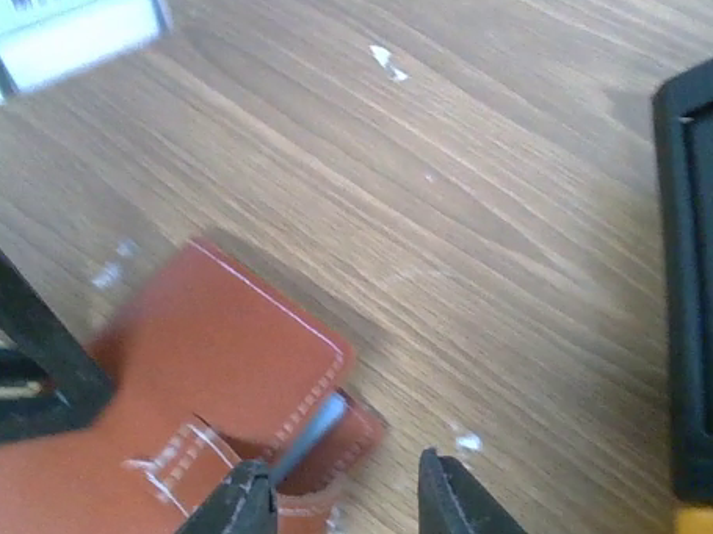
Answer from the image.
[request] How much deeper does the spot at pixel <611, 126> sit in the image than the spot at pixel <521, 412>, in inches? Just the number.
[reply] 1.4
[request] How much deeper does the spot at pixel <251, 101> sit in the image than the spot at pixel <494, 298>, in inches? Just the number.
[reply] 1.2
[request] How much deeper does the spot at pixel <450, 281> sit in the image than the spot at pixel <27, 77>, in inches? Just the number.
[reply] 3.3
[request] What's the depth of the spot at pixel <553, 185> in this frame, in inches? Just the number.
[reply] 8.2
[request] Any idea how far the spot at pixel <450, 281> is from the spot at pixel <553, 185>, in inches? Just the number.
[reply] 2.0
